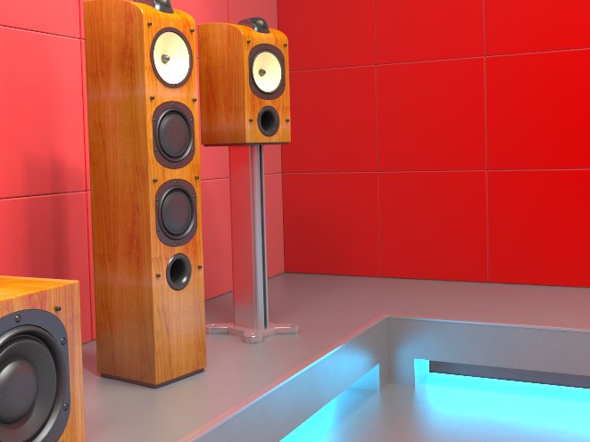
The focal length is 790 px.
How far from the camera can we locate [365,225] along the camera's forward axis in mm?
3780

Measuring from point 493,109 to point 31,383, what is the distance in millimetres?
2532

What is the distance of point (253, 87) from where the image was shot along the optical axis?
252cm

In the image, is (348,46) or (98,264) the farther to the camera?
(348,46)

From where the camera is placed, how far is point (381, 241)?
12.3 ft

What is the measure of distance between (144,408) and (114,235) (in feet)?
1.55

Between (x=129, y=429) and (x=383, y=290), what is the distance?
5.92 ft

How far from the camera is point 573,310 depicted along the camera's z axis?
9.71 ft

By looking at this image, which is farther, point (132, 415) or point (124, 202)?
point (124, 202)

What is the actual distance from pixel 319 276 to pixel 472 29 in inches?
52.8

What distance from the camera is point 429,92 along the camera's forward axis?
3591 mm

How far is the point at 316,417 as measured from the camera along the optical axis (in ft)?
8.53

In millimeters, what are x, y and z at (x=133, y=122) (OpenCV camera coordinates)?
(-423, -258, 2046)

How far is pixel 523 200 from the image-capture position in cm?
347

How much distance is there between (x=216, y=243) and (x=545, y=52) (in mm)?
1615

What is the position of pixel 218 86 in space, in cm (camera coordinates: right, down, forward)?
(-25, -44, 258)

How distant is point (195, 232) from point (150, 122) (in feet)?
1.12

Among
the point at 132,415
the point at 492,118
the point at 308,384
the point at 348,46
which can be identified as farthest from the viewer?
the point at 348,46

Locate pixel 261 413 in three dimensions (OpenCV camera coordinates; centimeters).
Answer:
(-8, 48, 202)

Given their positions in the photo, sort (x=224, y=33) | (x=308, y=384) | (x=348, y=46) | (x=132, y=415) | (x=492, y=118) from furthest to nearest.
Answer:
(x=348, y=46) → (x=492, y=118) → (x=224, y=33) → (x=308, y=384) → (x=132, y=415)

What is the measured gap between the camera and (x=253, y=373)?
7.27ft

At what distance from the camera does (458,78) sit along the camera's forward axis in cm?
353

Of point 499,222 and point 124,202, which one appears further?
point 499,222
